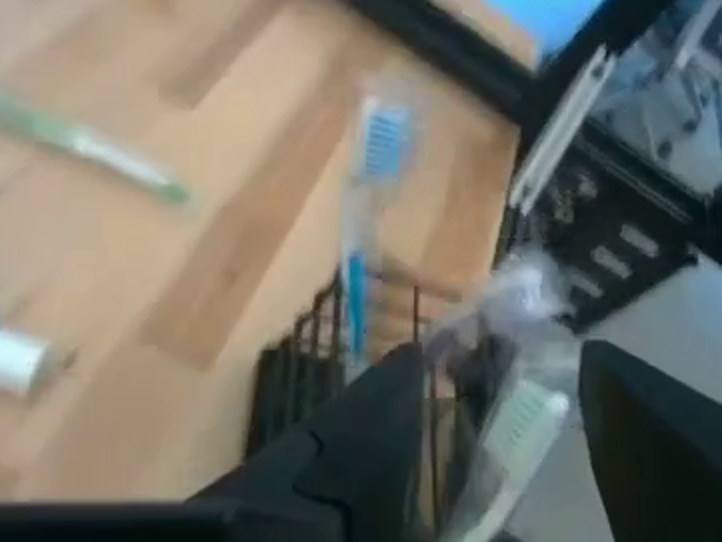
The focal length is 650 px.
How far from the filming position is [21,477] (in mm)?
281

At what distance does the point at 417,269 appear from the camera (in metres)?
0.44

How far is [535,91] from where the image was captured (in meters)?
0.58

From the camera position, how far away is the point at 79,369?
0.31m

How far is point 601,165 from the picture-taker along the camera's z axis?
0.60 metres

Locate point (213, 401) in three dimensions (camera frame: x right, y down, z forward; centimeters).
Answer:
(-7.1, 6.3, 33.1)

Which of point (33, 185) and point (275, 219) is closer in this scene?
point (33, 185)

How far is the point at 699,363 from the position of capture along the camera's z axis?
2.01 meters

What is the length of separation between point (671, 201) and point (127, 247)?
51.4 centimetres

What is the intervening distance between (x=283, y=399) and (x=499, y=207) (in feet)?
0.88

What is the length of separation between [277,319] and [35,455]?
0.13m

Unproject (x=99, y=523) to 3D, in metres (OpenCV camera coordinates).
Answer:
(-0.014, 0.013, 0.037)

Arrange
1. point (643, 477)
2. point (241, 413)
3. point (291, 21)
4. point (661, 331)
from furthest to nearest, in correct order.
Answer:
point (661, 331), point (291, 21), point (241, 413), point (643, 477)

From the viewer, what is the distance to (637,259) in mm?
646

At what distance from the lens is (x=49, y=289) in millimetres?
327

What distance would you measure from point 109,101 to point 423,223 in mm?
214

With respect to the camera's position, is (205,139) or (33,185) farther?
(205,139)
